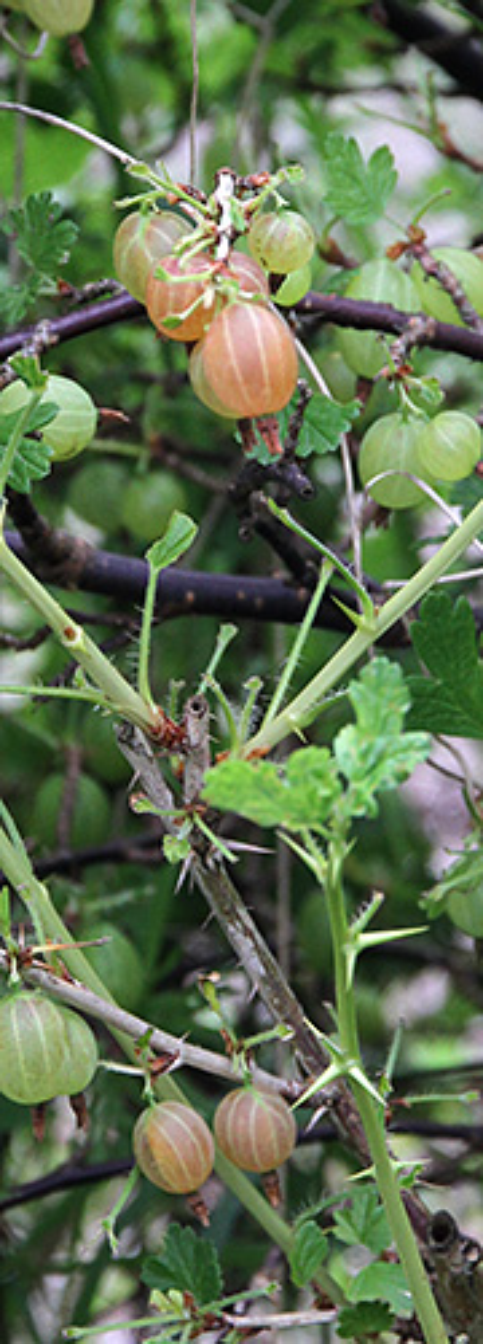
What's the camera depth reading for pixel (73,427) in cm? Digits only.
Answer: 44.1
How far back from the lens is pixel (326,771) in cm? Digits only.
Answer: 30.4
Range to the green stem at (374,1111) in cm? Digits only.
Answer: 35.1
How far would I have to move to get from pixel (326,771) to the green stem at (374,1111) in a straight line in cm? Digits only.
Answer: 7.2
